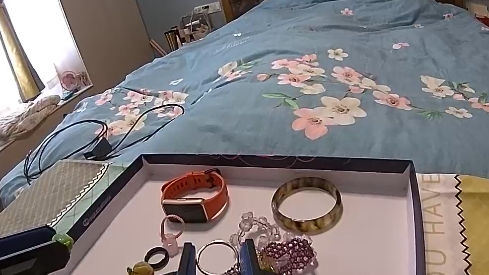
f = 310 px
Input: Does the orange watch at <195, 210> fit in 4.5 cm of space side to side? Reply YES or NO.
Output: NO
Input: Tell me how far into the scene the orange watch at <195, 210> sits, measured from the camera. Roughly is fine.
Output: 27 cm
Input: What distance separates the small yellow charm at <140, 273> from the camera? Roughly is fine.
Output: 23 cm
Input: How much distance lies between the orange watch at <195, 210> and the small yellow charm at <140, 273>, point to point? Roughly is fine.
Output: 7 cm
